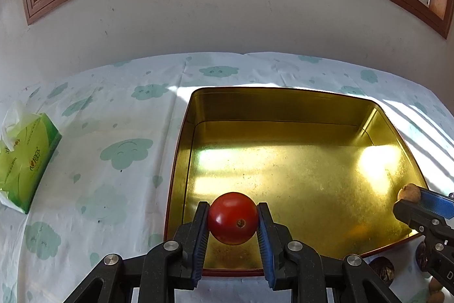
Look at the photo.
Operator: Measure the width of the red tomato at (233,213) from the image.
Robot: Roughly 27mm.
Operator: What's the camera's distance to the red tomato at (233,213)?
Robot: Roughly 99mm.
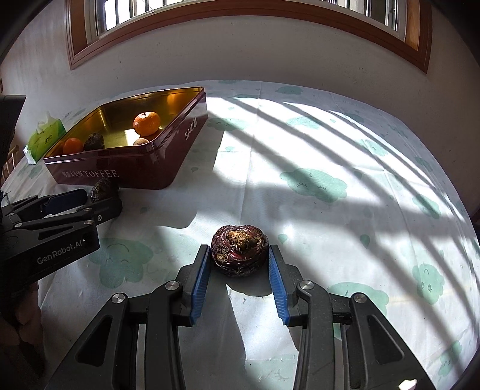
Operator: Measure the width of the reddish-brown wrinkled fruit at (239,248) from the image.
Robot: Roughly 35mm.
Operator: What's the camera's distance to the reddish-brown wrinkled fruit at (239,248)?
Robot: Roughly 104mm.
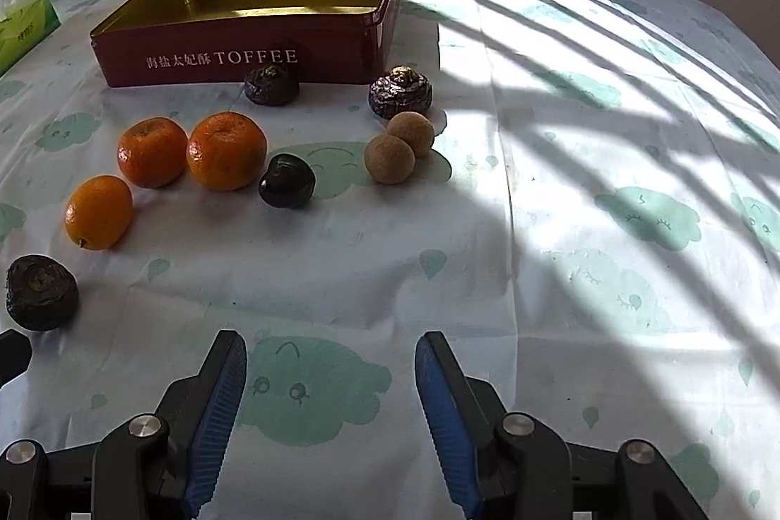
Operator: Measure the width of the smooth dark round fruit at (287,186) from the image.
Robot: Roughly 24mm.
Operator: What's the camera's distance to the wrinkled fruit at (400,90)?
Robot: Roughly 237mm.
